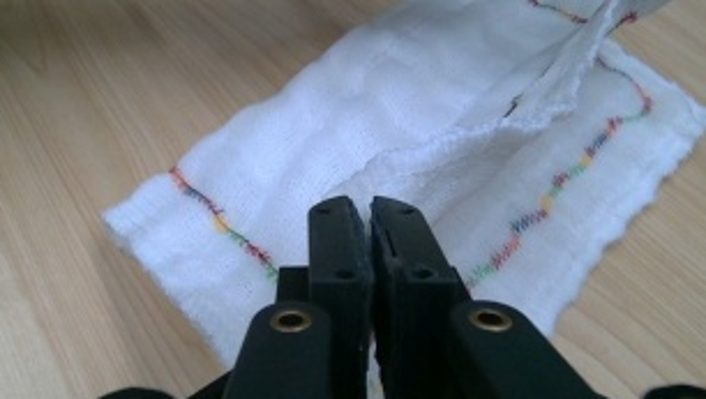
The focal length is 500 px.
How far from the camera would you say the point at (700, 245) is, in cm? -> 22.5 cm.
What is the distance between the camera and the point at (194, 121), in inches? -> 8.3 in.
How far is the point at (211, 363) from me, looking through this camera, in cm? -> 15.7 cm.
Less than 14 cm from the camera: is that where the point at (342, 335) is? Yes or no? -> Yes.
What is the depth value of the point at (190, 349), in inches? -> 6.2 in.
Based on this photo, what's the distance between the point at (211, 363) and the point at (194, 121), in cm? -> 10.3 cm.
